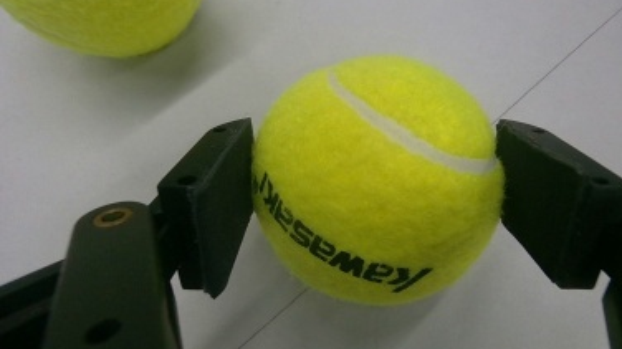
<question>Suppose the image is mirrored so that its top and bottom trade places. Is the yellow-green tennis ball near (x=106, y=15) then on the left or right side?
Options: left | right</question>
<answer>left</answer>
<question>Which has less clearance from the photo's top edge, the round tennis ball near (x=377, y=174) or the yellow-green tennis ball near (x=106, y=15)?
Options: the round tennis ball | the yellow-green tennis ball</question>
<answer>the yellow-green tennis ball</answer>
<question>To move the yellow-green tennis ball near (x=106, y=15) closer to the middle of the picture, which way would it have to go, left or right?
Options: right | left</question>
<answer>right</answer>
